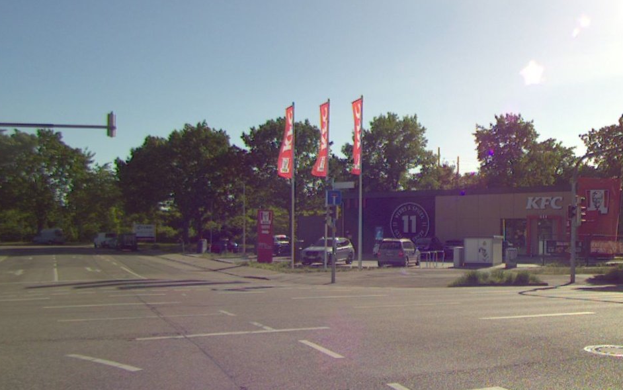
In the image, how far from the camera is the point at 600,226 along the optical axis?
4746 centimetres

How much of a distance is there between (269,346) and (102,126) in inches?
759

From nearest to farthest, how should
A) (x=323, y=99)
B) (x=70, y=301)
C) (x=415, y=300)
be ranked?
1. (x=415, y=300)
2. (x=70, y=301)
3. (x=323, y=99)

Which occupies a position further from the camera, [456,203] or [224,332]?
[456,203]

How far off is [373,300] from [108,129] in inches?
571

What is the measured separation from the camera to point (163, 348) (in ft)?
27.9

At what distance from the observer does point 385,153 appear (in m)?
79.6

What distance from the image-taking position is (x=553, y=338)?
8.41 m

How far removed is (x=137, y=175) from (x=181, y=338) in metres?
75.1

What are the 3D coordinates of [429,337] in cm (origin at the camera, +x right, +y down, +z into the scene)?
(169, 197, 915)

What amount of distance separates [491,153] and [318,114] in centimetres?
4300

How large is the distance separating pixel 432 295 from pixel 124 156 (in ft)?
238

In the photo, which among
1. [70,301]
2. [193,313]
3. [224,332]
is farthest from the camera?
[70,301]

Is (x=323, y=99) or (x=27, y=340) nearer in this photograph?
(x=27, y=340)

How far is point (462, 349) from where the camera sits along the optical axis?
8.06m

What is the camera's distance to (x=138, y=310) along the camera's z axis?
14.2 m

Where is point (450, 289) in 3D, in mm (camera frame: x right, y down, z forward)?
(4418, 2864, 20246)

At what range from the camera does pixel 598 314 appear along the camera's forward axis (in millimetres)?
11283

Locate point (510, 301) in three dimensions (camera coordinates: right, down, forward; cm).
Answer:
(463, 238, 1463)

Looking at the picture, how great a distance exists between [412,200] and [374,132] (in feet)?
86.0

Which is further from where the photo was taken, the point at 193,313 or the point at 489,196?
the point at 489,196

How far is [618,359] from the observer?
23.0 feet

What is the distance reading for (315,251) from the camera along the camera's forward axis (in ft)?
130
